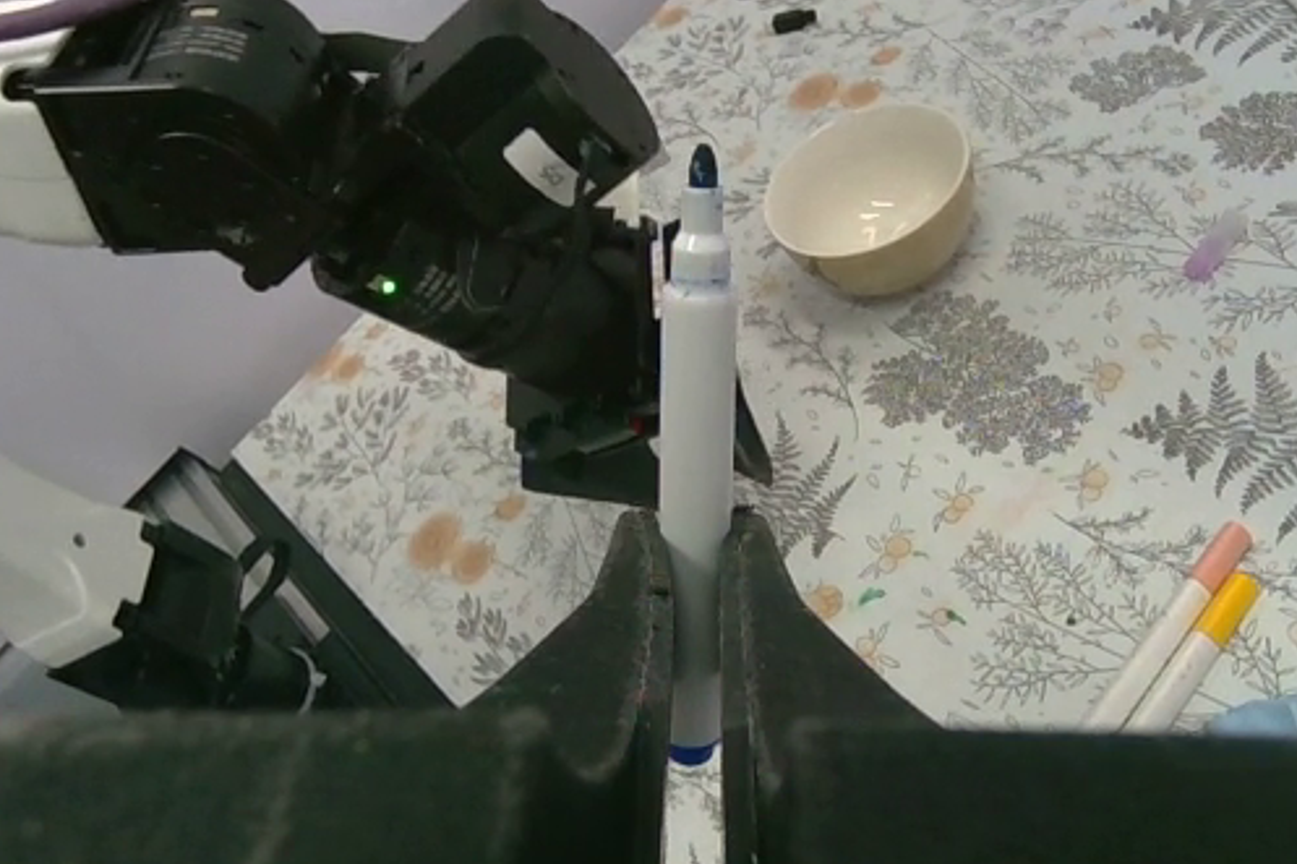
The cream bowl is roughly 11.6 centimeters across.
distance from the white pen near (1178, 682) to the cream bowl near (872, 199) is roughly 32.1 centimeters
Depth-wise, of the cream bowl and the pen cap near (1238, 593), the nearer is the pen cap.
